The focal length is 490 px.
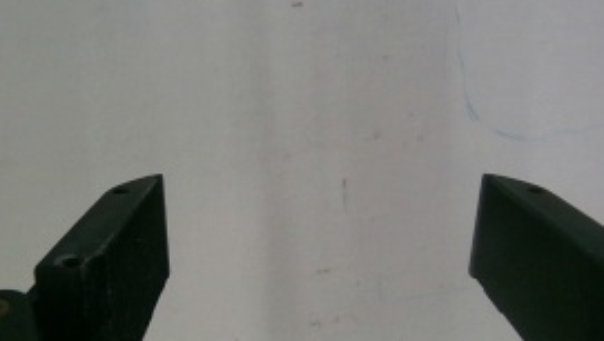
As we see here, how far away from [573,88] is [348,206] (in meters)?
0.127

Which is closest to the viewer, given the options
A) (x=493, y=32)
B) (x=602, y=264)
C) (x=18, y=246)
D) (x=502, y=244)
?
(x=602, y=264)

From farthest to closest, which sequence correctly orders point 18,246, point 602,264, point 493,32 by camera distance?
1. point 493,32
2. point 18,246
3. point 602,264

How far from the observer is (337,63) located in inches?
8.90

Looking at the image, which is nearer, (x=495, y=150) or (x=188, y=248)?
(x=188, y=248)

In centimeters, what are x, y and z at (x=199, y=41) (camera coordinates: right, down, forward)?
(-4.6, -5.7, 21.4)

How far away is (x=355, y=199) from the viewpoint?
23.6cm

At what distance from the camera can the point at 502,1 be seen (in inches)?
9.26

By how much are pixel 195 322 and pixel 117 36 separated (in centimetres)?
13.6

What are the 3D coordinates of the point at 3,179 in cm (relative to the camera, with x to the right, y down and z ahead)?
(-13.3, 0.4, 20.7)

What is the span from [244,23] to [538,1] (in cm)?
14.1

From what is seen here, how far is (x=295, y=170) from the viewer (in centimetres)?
22.9

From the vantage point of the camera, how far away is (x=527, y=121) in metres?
0.245

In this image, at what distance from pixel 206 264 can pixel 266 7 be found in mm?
121

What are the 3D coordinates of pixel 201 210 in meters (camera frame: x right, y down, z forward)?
(-0.047, 0.019, 0.224)

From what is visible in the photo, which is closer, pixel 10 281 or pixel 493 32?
pixel 10 281

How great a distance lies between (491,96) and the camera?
0.241 m

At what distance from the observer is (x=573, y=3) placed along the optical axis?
0.241 metres

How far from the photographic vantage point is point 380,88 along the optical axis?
0.757 feet

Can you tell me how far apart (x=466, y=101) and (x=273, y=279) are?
127mm

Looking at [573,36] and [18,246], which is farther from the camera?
[573,36]

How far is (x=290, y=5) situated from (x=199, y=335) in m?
0.161

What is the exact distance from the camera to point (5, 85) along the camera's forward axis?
0.203 m
